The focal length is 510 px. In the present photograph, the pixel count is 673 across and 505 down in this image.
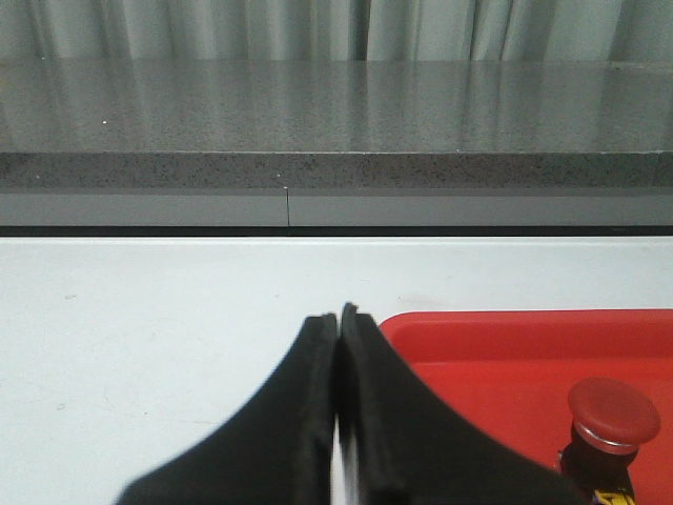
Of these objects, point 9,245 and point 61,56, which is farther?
point 61,56

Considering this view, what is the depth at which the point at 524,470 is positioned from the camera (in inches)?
2.44

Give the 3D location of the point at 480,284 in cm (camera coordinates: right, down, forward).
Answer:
(13.2, 5.1, 47.7)

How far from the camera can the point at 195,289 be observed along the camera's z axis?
47.0 cm

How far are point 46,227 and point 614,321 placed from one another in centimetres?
55.8

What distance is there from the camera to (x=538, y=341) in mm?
375

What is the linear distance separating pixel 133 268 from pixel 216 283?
0.292 ft

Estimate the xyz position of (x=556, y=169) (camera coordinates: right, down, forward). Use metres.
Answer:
(0.221, -0.060, 0.522)

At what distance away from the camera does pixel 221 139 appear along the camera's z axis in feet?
1.832

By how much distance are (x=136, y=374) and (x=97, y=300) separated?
4.46 inches

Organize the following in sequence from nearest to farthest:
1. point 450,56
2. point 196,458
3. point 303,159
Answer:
1. point 196,458
2. point 303,159
3. point 450,56

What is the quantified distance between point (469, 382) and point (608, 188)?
297mm

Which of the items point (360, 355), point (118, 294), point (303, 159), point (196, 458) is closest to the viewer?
point (196, 458)

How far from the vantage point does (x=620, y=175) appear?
1.718 feet

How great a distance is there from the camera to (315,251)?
0.533 metres

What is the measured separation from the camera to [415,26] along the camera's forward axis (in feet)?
3.484

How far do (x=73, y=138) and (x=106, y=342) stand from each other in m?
0.267

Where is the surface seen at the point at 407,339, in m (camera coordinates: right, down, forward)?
(0.050, 0.079, 0.371)

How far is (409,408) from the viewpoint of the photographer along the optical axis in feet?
0.257

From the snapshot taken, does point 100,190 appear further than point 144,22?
No

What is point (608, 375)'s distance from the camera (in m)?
0.367

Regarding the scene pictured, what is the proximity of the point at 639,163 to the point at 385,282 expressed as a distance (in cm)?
28.3

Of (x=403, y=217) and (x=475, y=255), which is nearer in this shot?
(x=475, y=255)
